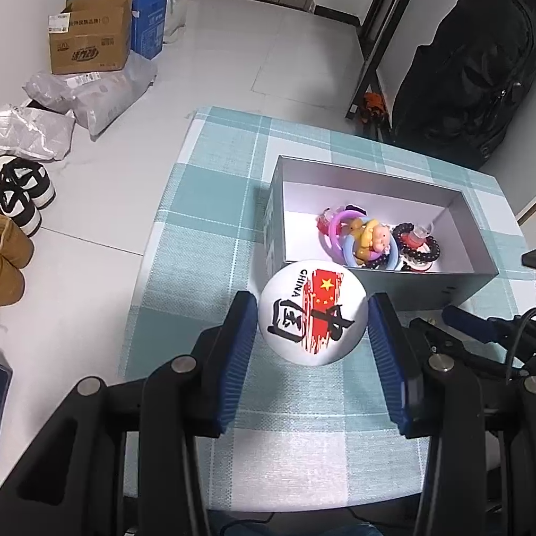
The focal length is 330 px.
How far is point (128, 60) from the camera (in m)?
0.89
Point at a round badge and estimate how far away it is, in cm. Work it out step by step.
Location: (311, 309)
Opposite edges: (313, 260), (313, 365)
Apparent size = 365 − 260 = 105 px
Real size ≈ 3.8 cm
Depth = focal length × real size ÷ apparent size = 330 × 3.8 ÷ 105 = 11.9 cm
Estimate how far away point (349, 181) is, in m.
0.27
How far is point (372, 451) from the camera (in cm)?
18.1
